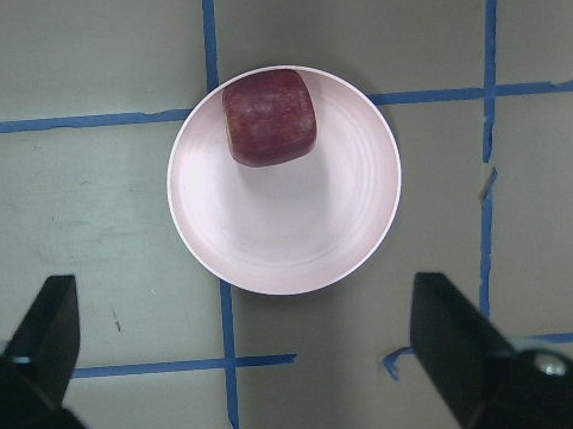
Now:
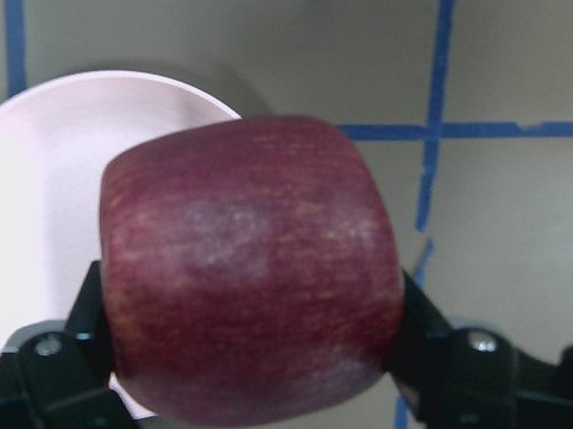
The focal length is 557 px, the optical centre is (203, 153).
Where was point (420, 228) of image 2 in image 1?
[487, 160]
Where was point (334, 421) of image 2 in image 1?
hidden
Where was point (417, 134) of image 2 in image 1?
[479, 94]
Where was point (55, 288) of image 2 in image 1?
[239, 208]
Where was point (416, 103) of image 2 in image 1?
[476, 73]
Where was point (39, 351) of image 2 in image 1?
on the gripper
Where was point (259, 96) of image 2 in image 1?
[367, 75]
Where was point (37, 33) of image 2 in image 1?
[225, 46]
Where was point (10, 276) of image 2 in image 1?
[212, 200]
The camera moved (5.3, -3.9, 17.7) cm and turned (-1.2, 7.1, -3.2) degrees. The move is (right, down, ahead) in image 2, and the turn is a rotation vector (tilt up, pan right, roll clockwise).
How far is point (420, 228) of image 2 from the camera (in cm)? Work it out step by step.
Match in image 1: (487, 160)
Lens distortion: small
With the camera's turn undone = (487, 160) rotated by (1.2, -7.1, 3.2) degrees = (404, 161)
Parallax in y = 161 - 228 = -67 px
Pixels from centre = 161 - 153 = 8 px
Depth = (focal length * move down - pixels from centre * move ahead) / parallax = (557 * (-3.9) - 8 * 17.7) / (-67) = (-2172.3 - 141.6) / (-67) = -2313.9 / (-67) = 34.5 cm
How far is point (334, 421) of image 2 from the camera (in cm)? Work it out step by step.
Match in image 1: hidden, so can't triangulate
Depth by eye: about 36.5 cm
